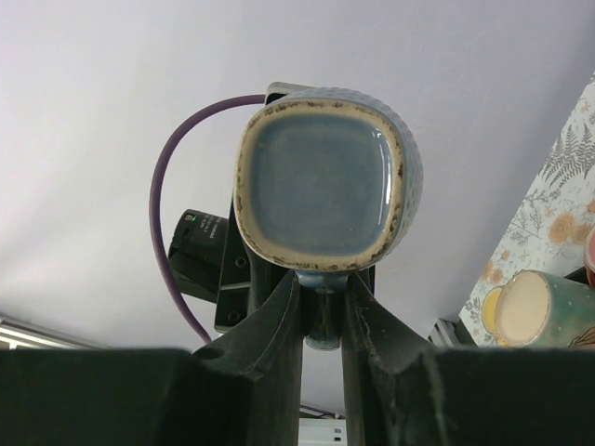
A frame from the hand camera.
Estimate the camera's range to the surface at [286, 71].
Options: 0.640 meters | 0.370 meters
0.640 meters
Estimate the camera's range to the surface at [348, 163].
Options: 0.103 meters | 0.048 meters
0.103 meters
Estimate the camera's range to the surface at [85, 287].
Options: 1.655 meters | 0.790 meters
0.790 meters
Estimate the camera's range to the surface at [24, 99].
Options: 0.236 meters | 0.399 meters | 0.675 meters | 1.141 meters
0.675 meters
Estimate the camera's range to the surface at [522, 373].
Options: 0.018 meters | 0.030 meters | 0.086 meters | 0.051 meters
0.030 meters
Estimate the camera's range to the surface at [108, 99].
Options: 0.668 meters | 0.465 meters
0.668 meters
